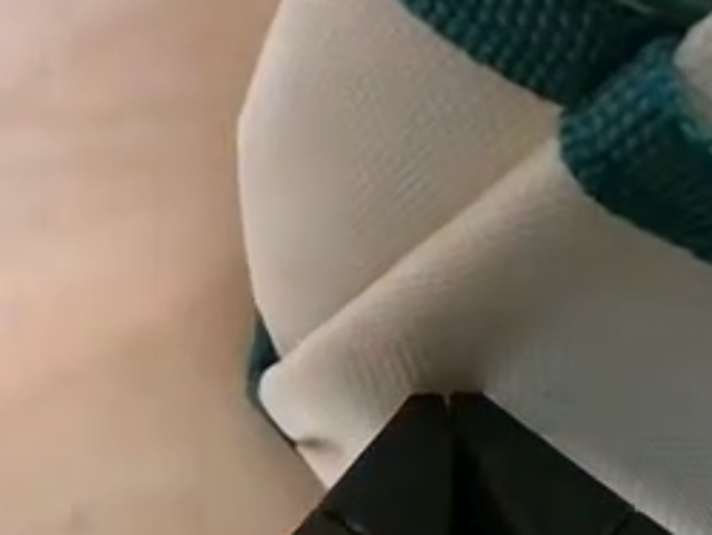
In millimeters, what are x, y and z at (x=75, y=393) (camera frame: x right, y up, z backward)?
(-44, -20, -144)

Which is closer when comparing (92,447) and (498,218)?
(498,218)

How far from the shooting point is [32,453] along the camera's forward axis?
14.1cm

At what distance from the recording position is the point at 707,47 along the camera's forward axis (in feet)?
0.249

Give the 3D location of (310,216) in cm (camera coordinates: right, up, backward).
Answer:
(-0.5, 0.6, -11.0)

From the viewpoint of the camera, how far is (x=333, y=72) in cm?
9.9

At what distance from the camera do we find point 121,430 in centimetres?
14.6

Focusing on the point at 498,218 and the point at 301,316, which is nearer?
the point at 498,218

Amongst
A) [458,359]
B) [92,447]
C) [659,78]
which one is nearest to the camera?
[659,78]

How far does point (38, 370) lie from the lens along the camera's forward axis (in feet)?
0.467

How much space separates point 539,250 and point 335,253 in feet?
0.089

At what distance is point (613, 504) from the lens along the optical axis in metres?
0.076

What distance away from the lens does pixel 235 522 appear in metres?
0.151

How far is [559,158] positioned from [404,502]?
3.5 centimetres

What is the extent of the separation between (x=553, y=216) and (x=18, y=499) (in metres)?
0.096

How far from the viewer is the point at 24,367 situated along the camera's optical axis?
5.59 inches

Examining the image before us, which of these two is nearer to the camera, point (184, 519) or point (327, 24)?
point (327, 24)

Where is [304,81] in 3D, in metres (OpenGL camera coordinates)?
(-0.006, 0.020, -0.102)

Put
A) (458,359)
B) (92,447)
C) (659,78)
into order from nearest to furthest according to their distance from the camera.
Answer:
(659,78) < (458,359) < (92,447)

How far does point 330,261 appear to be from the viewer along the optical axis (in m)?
0.111

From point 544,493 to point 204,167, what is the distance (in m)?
0.093

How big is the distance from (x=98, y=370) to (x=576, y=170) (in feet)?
0.291

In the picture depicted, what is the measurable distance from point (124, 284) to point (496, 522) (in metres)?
0.087
